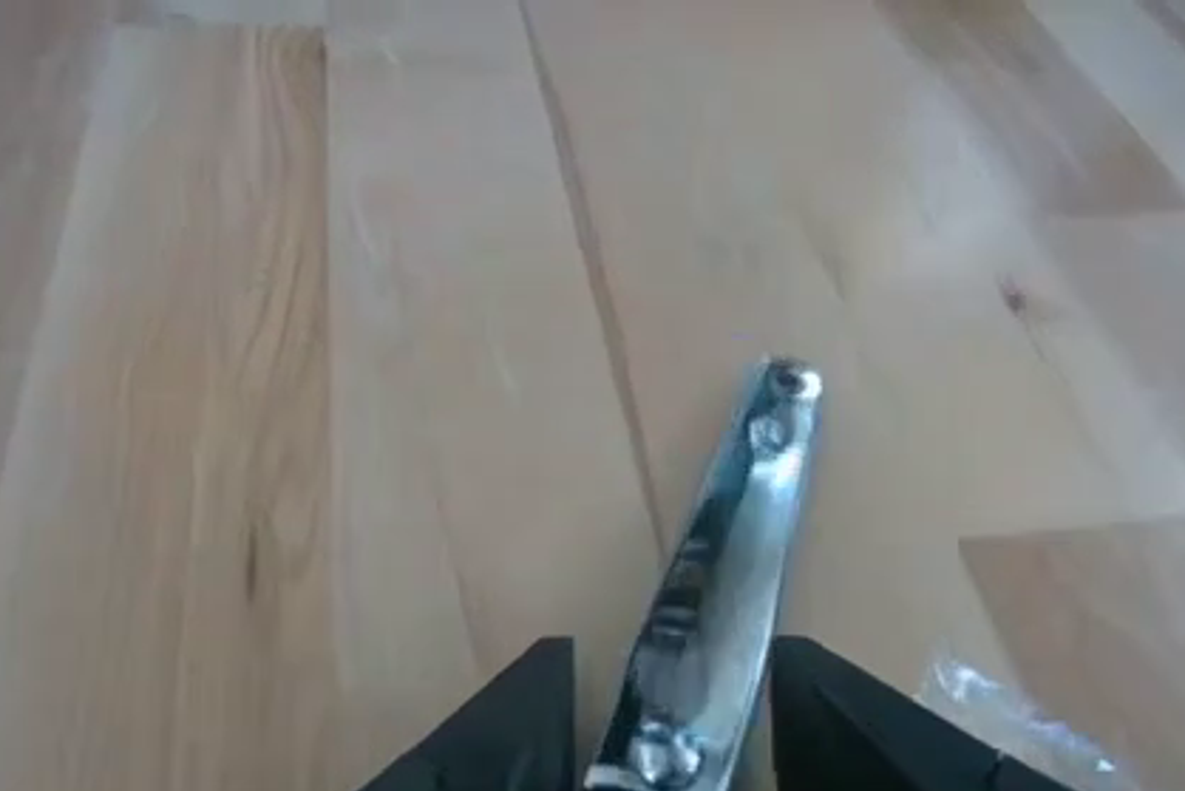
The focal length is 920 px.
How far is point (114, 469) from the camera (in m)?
0.13
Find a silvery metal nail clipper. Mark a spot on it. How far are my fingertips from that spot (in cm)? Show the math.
Where the fingertips would meet: pixel (686, 679), depth ≈ 11.0 cm
Silvery metal nail clipper: pixel (667, 755), depth ≈ 9.7 cm
Ahead = object depth - fingertip depth = 9.7 - 11.0 = -1.3 cm
Right of the fingertips ≈ -0.3 cm
Down from the fingertips ≈ 0.6 cm
Straight-line distance = √(ahead² + right² + down²) = √((-1.3)² + (-0.3)² + 0.6²) = 1.5 cm
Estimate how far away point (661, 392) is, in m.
0.15
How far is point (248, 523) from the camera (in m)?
0.12
